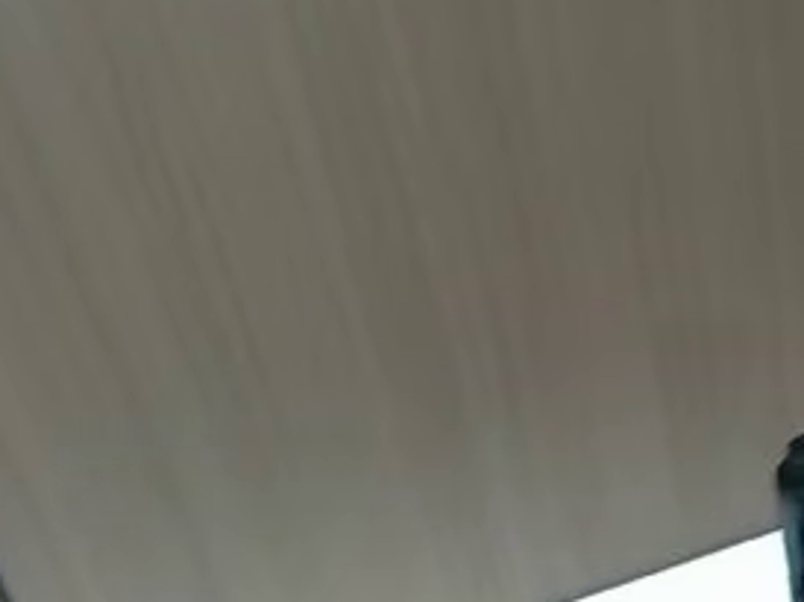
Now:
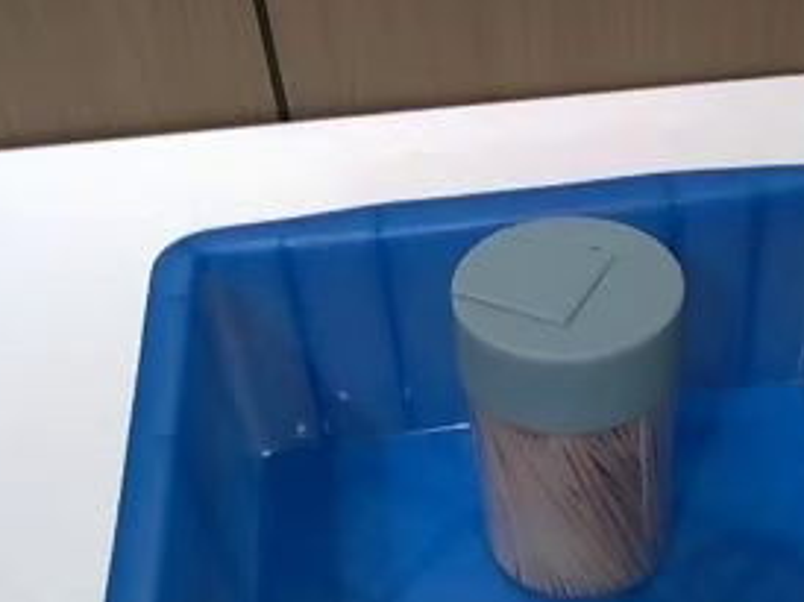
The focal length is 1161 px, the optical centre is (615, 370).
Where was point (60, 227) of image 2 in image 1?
out of view
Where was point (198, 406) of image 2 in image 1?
out of view
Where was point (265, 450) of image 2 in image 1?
out of view
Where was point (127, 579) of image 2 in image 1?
out of view
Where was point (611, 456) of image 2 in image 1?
out of view
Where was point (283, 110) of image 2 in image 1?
out of view
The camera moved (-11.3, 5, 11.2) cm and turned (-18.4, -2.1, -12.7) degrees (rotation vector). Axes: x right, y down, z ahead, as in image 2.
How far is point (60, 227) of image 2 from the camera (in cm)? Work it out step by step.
Same point in image 1: out of view, so can't triangulate
Estimated depth: about 40.3 cm
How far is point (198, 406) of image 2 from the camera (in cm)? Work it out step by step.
Same point in image 1: out of view, so can't triangulate
Estimated depth: about 24.7 cm
